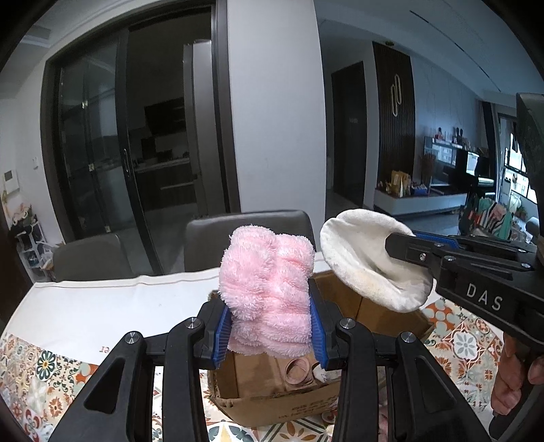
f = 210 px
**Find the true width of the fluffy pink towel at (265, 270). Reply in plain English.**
The fluffy pink towel at (265, 270) is roughly 1.6 inches across.

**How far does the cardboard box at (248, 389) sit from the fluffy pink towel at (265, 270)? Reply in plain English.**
distance from the fluffy pink towel at (265, 270) to the cardboard box at (248, 389) is roughly 10.5 inches

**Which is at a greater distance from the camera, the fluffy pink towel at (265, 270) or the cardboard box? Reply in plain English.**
For the fluffy pink towel at (265, 270) versus the cardboard box, the deeper object is the cardboard box.

